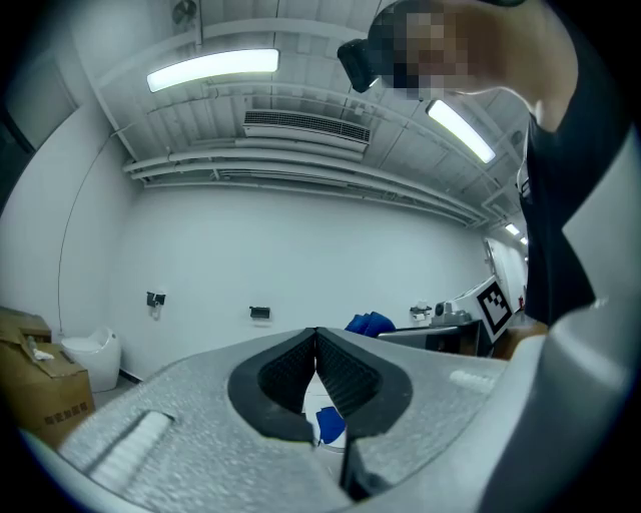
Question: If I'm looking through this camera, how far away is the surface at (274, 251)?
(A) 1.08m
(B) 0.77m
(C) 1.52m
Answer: C

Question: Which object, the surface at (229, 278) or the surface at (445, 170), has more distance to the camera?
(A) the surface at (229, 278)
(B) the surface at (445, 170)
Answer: B

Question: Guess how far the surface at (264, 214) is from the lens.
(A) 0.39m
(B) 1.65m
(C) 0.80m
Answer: B

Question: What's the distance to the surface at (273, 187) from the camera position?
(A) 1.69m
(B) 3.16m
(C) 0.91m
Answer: A

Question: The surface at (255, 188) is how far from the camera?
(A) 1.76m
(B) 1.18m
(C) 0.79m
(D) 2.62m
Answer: A

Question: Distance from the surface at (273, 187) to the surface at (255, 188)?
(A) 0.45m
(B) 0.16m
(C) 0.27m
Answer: C

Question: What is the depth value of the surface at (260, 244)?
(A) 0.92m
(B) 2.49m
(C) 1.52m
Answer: C

